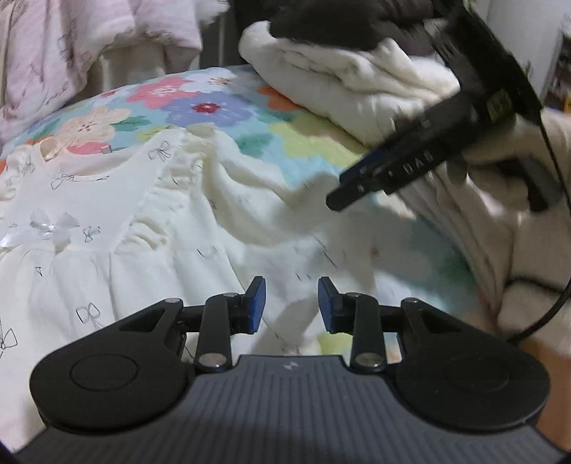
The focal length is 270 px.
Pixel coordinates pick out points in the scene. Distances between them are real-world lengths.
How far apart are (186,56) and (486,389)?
87.2cm

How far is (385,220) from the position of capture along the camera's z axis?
0.876ft

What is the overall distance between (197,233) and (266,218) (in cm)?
6.3

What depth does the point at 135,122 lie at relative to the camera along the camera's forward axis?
364 millimetres

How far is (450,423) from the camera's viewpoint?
3.4 centimetres

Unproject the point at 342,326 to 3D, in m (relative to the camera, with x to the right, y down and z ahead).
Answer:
(0.021, 0.041, 0.098)

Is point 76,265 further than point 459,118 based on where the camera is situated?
Yes

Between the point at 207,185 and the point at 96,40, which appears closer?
the point at 207,185

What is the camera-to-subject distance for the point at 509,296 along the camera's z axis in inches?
6.81

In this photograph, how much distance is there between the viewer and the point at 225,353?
65 mm

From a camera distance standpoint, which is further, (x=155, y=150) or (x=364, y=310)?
(x=155, y=150)

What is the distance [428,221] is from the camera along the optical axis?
277 mm

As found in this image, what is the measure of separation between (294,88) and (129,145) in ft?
0.929

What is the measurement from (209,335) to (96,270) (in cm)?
17.2

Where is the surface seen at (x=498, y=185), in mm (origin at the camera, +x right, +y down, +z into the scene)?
(164, -28, 161)

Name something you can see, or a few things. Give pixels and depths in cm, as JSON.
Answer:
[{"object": "cream dress", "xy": [106, 222], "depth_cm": 21.8}]

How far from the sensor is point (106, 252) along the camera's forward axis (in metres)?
0.192

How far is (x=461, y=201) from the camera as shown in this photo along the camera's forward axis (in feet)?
0.800
